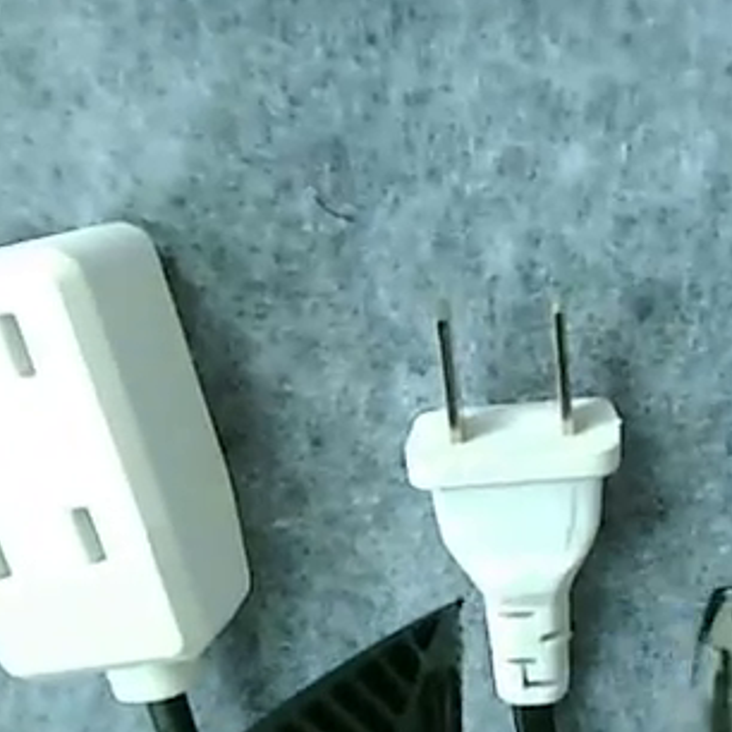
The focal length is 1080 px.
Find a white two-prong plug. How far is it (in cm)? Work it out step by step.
Pixel: (513, 474)
Edge pixels: (411, 479), (600, 521)
Span in the image = sqrt((600 - 411)^2 + (521 - 479)^2) = 194 px
Actual span ≈ 2.2 cm
Depth = focal length * actual span / span in the image = 1080 * 2.2 / 194 = 12.2 cm
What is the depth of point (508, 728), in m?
0.146
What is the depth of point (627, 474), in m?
0.132
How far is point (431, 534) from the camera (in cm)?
13.6
